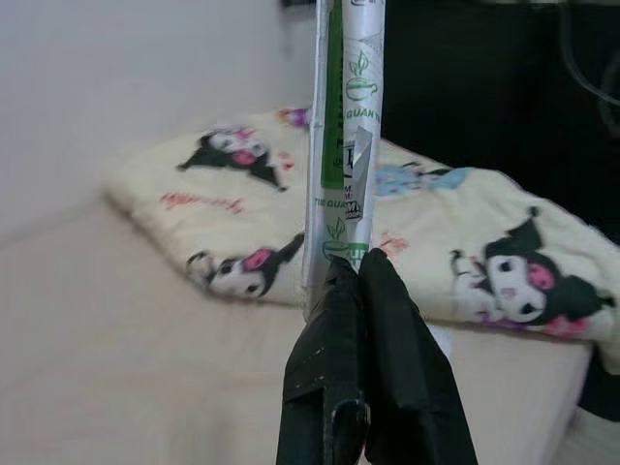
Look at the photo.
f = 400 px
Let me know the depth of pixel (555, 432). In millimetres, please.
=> 511 mm
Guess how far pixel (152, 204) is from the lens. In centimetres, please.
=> 70.8 cm
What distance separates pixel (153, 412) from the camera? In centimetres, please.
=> 48.1 cm
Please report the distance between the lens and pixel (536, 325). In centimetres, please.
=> 57.6 cm
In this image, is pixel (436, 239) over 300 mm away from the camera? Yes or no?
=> yes
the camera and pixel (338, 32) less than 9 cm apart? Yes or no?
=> no
